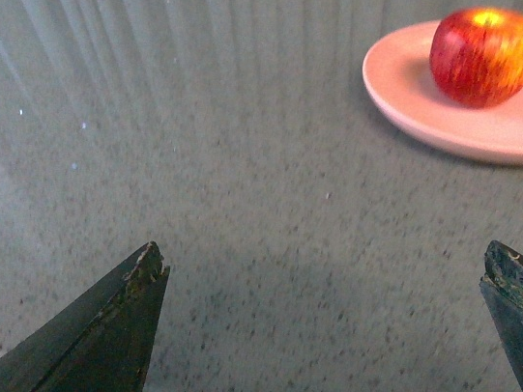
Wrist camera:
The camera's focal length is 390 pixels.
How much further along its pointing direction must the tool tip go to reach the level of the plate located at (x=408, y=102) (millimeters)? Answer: 218 mm
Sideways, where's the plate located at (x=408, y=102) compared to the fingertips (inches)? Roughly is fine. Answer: 4 in to the right
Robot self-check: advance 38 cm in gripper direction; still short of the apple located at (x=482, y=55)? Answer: no
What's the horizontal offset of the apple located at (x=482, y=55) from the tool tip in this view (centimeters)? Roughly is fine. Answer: 13 cm to the right
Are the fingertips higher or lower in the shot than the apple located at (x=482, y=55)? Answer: lower
